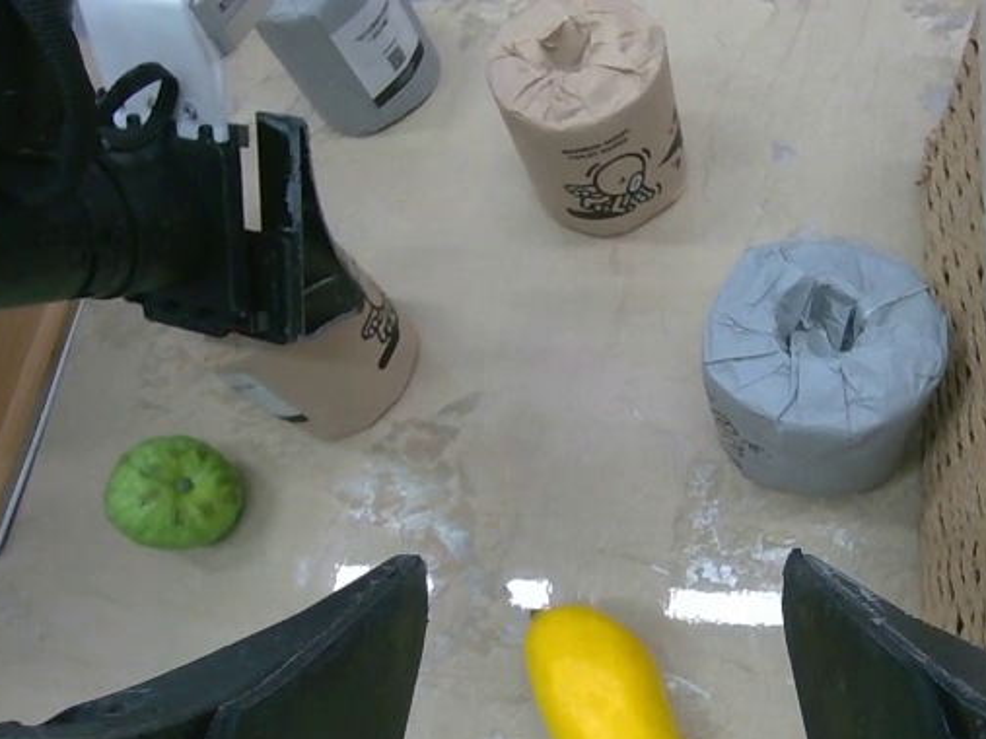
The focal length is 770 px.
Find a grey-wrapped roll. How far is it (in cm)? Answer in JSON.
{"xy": [823, 354], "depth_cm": 34.7}
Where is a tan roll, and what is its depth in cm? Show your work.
Pixel: (578, 76)
Opposite edges: (509, 130), (674, 100)
Size in pixels = sqrt((674 - 509)^2 + (130 - 100)^2) = 168 px
Actual size: about 9.9 cm
Distance from the camera = focal length * actual size / size in pixels = 770 * 9.9 / 168 = 45.4 cm
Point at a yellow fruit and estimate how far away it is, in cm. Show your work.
Pixel: (596, 679)
Opposite edges: (550, 734), (663, 691)
Size in pixels = sqrt((663 - 550)^2 + (734 - 691)^2) = 121 px
Actual size: about 6.1 cm
Distance from the camera = focal length * actual size / size in pixels = 770 * 6.1 / 121 = 38.8 cm
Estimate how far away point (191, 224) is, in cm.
31.9
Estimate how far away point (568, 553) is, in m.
0.461
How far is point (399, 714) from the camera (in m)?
0.132
